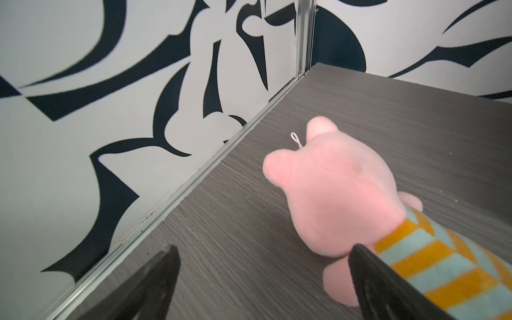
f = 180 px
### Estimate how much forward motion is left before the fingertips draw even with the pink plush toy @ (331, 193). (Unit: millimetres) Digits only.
51

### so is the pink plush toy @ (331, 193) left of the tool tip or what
No.

